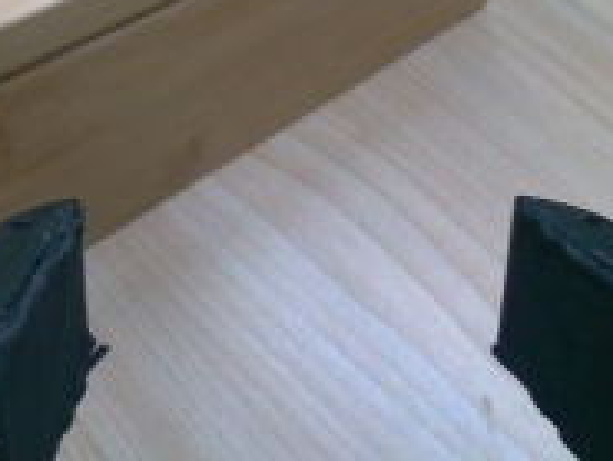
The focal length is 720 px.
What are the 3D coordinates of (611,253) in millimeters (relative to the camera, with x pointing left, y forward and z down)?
(-34, 85, 2)

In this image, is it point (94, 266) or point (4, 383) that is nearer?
point (4, 383)

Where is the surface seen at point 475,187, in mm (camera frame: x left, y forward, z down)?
(-52, 231, -14)

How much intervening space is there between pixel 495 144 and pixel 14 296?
197 millimetres

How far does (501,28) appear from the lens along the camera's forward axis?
27.3 centimetres

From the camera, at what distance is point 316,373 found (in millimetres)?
187

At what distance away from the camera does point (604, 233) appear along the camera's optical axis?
0.090 meters

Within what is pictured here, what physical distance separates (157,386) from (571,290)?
0.380ft

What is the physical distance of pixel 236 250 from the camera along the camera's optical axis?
0.658 feet

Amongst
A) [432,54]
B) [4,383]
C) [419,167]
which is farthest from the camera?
[432,54]

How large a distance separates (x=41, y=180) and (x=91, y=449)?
6.4 cm

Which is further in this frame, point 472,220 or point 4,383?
point 472,220

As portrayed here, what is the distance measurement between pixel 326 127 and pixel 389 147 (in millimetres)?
21

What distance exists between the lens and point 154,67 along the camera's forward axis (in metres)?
0.151

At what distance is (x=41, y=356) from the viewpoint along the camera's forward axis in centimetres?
7.6

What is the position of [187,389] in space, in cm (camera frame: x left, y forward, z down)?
(3.0, 17.7, 3.9)

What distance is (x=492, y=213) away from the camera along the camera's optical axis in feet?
0.743

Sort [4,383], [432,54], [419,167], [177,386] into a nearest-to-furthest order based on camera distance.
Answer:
[4,383] < [177,386] < [419,167] < [432,54]

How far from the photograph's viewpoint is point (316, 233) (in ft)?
0.685

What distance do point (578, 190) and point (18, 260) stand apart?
200 millimetres

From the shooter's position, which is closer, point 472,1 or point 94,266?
point 94,266

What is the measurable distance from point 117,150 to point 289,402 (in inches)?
2.96

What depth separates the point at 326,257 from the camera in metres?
0.206
